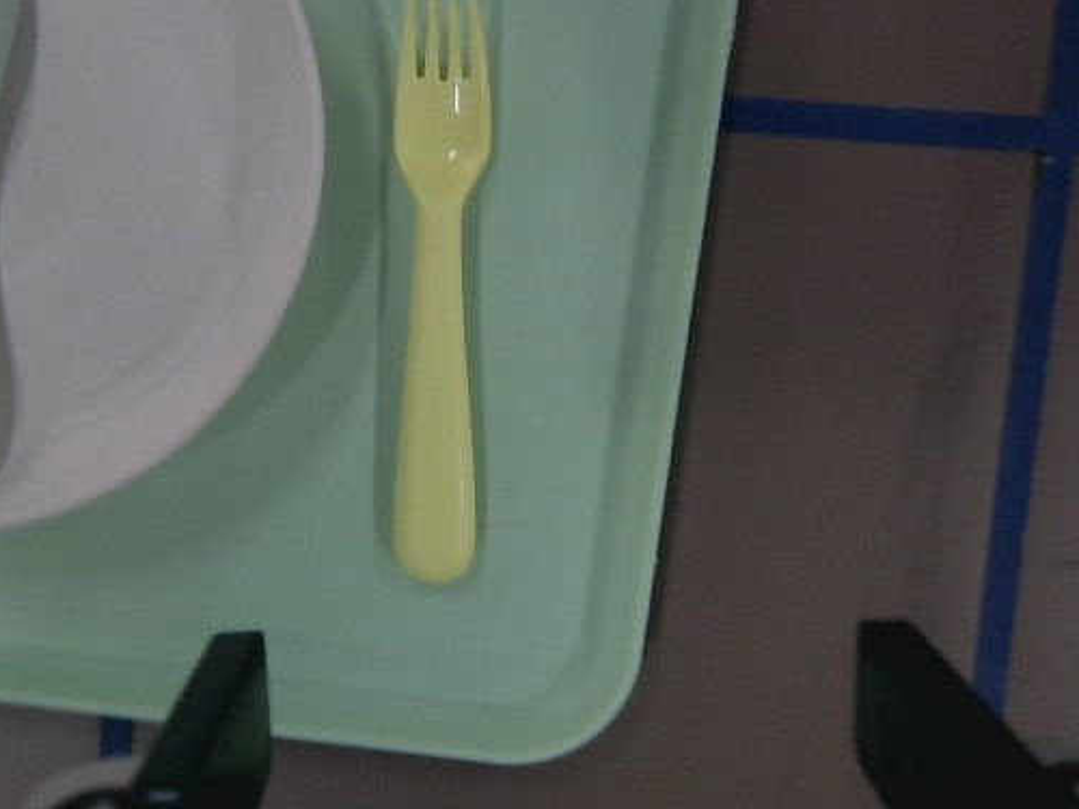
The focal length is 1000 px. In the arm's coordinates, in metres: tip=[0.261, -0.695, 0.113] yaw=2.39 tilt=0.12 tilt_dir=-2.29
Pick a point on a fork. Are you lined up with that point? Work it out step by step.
Fork: at (441, 91)
Where the gripper would land: (531, 514)
Error right in the picture ~ -0.022 m
Error up in the picture ~ 0.113 m
Picture right, in the arm's axes = (cos(yaw), sin(yaw)) = (cos(2.39), sin(2.39)) = (-0.731, 0.683)
Picture up, in the arm's axes = (-sin(yaw), cos(yaw)) = (-0.683, -0.731)
Move = error right * picture right + error up * picture up = -0.022 * (-0.731, 0.683) + 0.113 * (-0.683, -0.731) = (-0.061, -0.098) m
New position = tip + move = (0.261, -0.695) + (-0.061, -0.098) = (0.200, -0.793) m
Length of the move = sqrt((-0.061)**2 + (-0.098)**2) = 0.115 m
Lined up (within 0.02 m)? 0.115 >= 0.02, so no
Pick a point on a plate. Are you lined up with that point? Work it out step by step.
Plate: at (162, 139)
Where the gripper would land: (531, 514)
Error right in the picture ~ -0.096 m
Error up in the picture ~ 0.103 m
Picture right, in the arm's axes = (cos(yaw), sin(yaw)) = (cos(2.39), sin(2.39)) = (-0.731, 0.683)
Picture up, in the arm's axes = (-sin(yaw), cos(yaw)) = (-0.683, -0.731)
Move = error right * picture right + error up * picture up = -0.096 * (-0.731, 0.683) + 0.103 * (-0.683, -0.731) = (0.000, -0.141) m
New position = tip + move = (0.261, -0.695) + (0.000, -0.141) = (0.261, -0.836) m
Length of the move = sqrt(0.000**2 + (-0.141)**2) = 0.141 m
Lined up (within 0.02 m)? 0.141 >= 0.02, so no
